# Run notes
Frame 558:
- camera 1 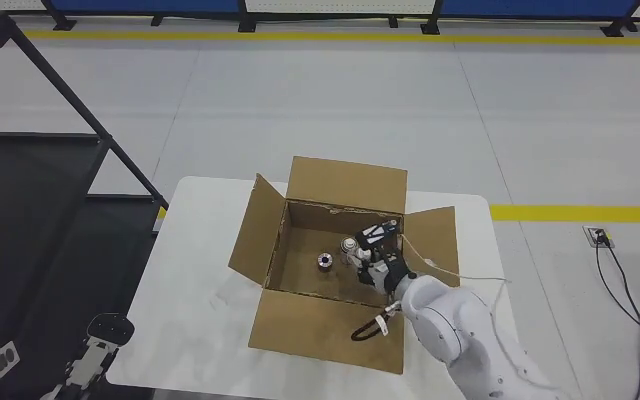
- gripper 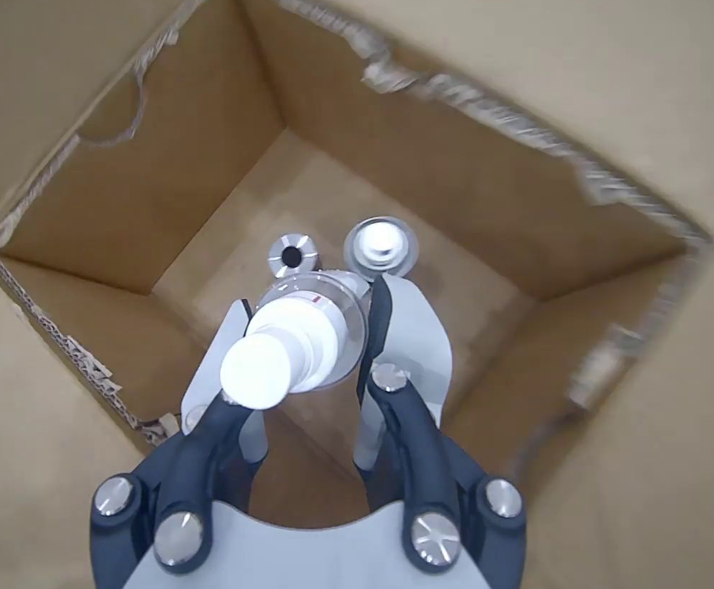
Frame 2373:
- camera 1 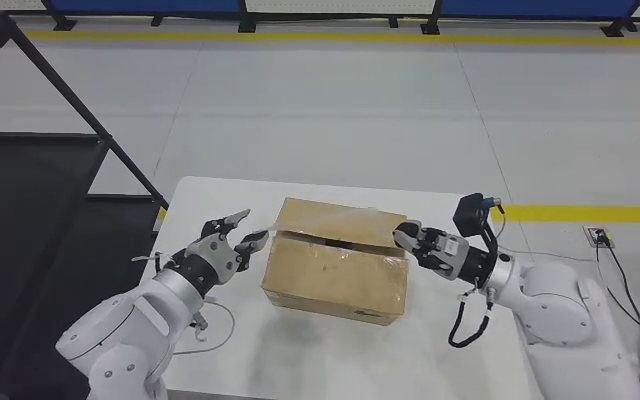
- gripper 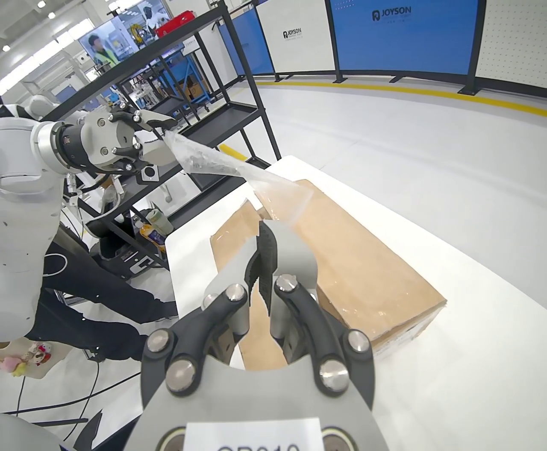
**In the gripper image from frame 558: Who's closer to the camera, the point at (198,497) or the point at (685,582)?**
the point at (198,497)

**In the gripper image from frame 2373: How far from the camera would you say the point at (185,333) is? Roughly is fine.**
about 0.07 m

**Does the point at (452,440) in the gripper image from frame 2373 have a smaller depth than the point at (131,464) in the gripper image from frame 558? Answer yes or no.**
no

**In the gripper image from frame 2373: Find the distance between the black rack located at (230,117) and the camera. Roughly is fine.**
about 0.92 m

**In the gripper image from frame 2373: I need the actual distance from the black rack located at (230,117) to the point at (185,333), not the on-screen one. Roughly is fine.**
about 1.01 m

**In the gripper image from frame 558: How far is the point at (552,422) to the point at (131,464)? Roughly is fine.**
about 0.19 m

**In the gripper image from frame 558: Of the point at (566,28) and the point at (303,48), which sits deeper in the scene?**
the point at (303,48)

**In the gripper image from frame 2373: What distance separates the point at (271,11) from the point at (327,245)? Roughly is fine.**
about 3.45 m

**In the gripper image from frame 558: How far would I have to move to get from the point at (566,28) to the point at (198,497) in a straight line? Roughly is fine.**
about 0.23 m

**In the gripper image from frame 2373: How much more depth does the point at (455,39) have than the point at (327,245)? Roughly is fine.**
about 1.10 m

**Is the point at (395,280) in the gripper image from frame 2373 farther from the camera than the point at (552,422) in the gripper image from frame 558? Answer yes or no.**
yes

